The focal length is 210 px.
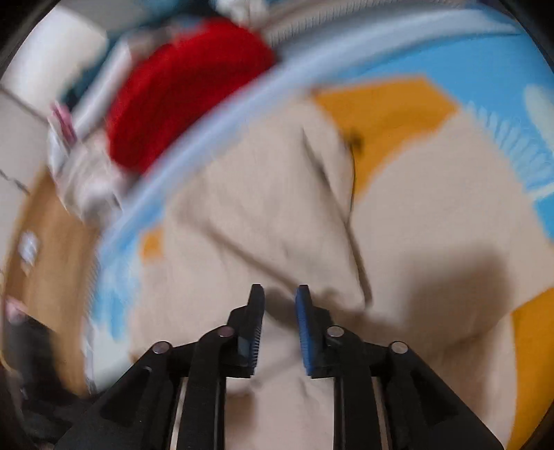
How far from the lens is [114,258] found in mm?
619

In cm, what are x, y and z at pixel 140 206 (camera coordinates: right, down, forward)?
(-40.3, -8.2, 52.4)

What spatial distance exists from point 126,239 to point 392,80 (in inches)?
31.30

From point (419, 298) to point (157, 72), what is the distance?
0.58 m

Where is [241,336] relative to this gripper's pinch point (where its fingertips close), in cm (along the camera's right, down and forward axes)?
(-1.5, 0.2, -5.6)

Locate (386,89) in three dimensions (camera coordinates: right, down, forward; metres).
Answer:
(0.133, -0.180, 0.193)

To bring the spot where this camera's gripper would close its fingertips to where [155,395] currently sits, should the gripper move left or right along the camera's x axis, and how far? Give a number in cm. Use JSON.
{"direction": "left", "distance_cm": 3.8}

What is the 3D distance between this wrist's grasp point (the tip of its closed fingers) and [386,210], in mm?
103

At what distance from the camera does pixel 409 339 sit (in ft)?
0.35

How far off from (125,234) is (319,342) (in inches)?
28.87

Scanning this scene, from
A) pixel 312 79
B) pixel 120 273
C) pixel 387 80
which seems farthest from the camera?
pixel 120 273

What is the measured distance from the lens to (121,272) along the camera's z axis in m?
0.51

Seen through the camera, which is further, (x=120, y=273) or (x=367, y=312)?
(x=120, y=273)

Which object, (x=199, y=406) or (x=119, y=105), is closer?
(x=199, y=406)

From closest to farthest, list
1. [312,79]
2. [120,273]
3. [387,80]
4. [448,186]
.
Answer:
1. [448,186]
2. [387,80]
3. [312,79]
4. [120,273]

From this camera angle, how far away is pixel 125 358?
33.2 cm

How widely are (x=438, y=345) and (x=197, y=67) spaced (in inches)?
22.71

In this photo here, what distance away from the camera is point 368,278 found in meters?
0.14

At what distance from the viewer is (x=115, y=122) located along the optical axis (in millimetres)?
388

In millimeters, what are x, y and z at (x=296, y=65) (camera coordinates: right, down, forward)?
(38, -367, 357)

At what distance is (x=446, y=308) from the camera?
0.10 meters

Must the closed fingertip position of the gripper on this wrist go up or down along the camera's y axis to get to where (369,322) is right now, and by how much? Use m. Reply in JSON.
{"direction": "down", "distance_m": 0.023}

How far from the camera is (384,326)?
12.0 centimetres

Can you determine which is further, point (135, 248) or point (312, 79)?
point (135, 248)

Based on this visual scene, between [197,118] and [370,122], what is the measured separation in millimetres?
455

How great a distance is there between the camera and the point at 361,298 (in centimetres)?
13.4

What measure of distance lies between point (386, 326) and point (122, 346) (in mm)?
543
